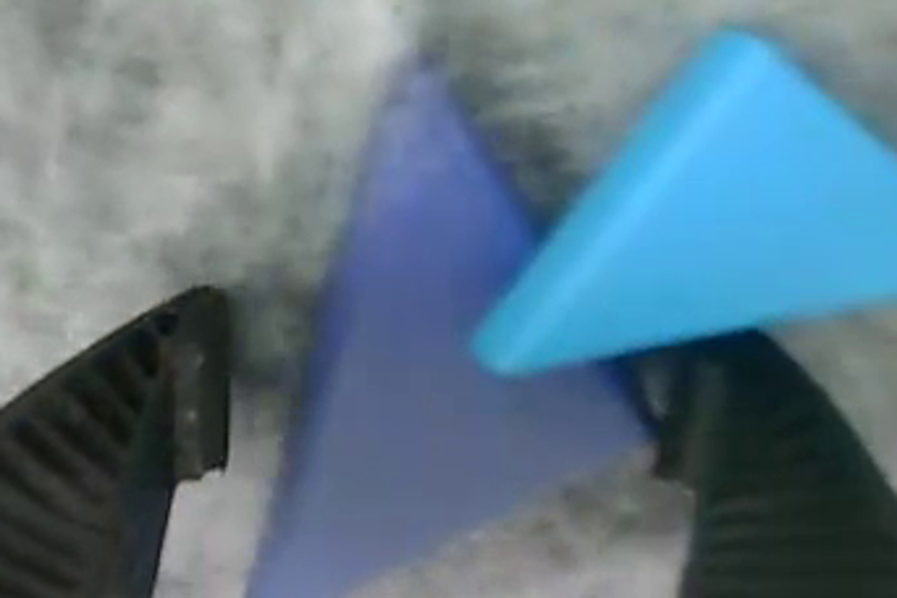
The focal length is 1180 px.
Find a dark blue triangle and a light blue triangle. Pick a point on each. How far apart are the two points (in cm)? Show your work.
Dark blue triangle: at (378, 455), depth: about 11.4 cm
Light blue triangle: at (730, 205), depth: about 9.6 cm
Gap in the image plane: about 3.7 cm
Depth gap = 11.4 - 9.6 = 1.8 cm
Distance = sqrt(gap in the image plane^2 + depth gap^2) = sqrt(3.7^2 + 1.8^2) = 4.1 cm
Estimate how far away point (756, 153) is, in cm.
9.4
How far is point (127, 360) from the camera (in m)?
0.106
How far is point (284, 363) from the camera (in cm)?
11.9
